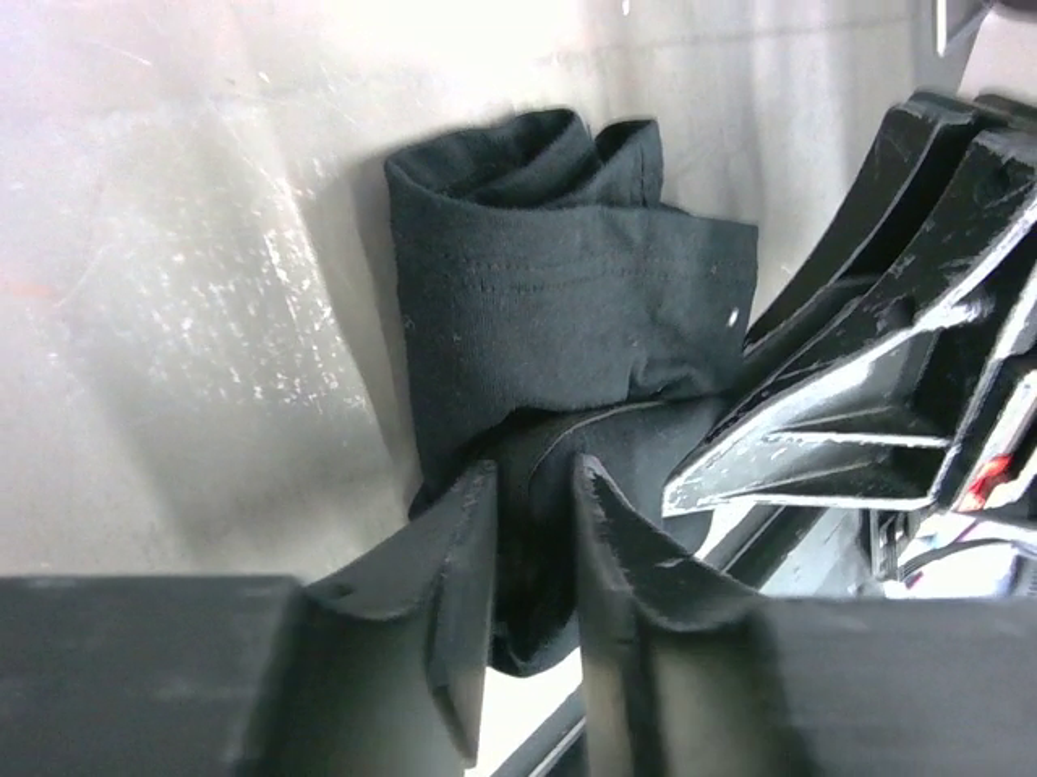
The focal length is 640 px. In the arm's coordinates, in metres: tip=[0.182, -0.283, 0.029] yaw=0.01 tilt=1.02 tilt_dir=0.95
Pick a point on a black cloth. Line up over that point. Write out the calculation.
Black cloth: at (563, 295)
Spot straight below the gripper: (474, 456)
Gap right in the picture ≈ 0.001 m
Gap up in the picture ≈ 0.041 m
Picture right, in the arm's axes = (cos(yaw), sin(yaw)) = (cos(0.01), sin(0.01)) = (1.000, 0.010)
Picture up, in the arm's axes = (-sin(yaw), cos(yaw)) = (-0.010, 1.000)
Move = gap right × picture right + gap up × picture up = 0.001 × (1.000, 0.010) + 0.041 × (-0.010, 1.000) = (0.001, 0.041) m
Goal = tip + move = (0.182, -0.283) + (0.001, 0.041) = (0.183, -0.242) m
Distance to move = √(0.001² + 0.041²) = 0.041 m
Already lined up (within 0.02 m)? 0.041 ≥ 0.02, so no
